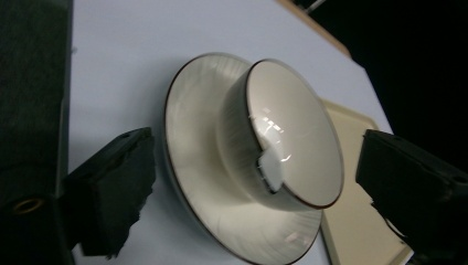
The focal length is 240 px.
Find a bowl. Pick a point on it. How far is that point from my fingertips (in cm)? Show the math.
Where the fingertips would meet: at (254, 148), depth: about 11.4 cm
Bowl: at (288, 116), depth: about 21.5 cm
Ahead = object depth - fingertip depth = 21.5 - 11.4 = 10.1 cm
Right of the fingertips: about 3.9 cm
Down from the fingertips: about -2.2 cm
Straight-line distance = sqrt(ahead^2 + right^2 + down^2) = sqrt(10.1^2 + 3.9^2 + (-2.2)^2) = 11.0 cm
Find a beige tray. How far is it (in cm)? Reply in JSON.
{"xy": [363, 243], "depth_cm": 32.3}
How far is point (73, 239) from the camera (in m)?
0.062
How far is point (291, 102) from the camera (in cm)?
21.2
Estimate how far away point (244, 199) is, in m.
0.194
